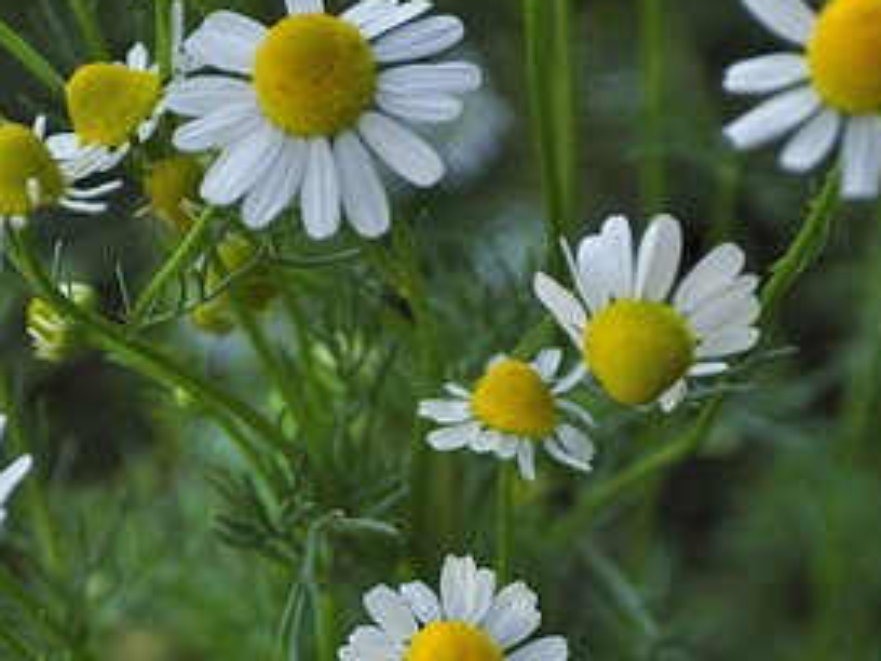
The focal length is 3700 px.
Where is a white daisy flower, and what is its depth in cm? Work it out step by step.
Position in the image: (319, 105)
Edge pixels: (173, 137), (477, 69)
Span in the image = √((477 − 173)² + (137 − 69)²) = 312 px
Real span ≈ 2.2 cm
Depth = focal length × real span / span in the image = 3700 × 2.2 / 312 = 26.1 cm
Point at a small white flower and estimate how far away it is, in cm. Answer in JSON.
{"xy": [879, 79], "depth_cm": 25.1}
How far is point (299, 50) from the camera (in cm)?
25.5
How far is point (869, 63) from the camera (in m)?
0.251
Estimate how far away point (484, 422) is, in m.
0.270
